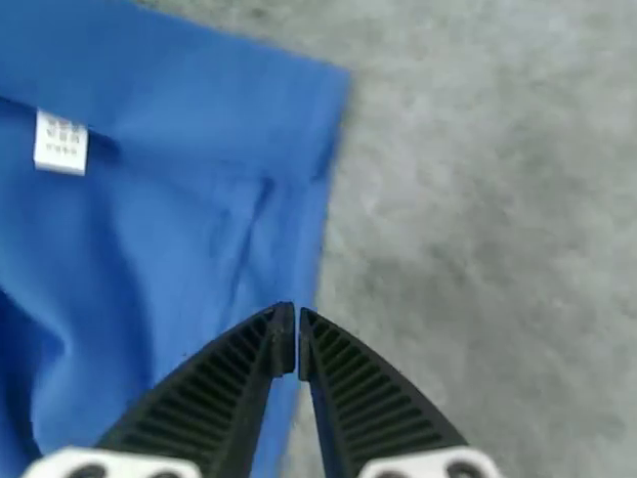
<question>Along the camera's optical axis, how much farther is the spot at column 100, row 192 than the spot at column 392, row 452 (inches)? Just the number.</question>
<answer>3.4</answer>
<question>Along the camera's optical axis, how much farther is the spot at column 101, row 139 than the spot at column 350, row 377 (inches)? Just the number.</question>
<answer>2.5</answer>
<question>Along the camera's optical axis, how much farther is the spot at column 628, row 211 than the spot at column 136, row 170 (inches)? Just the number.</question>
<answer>1.4</answer>
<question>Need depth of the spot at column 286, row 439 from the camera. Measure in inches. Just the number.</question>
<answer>7.4</answer>
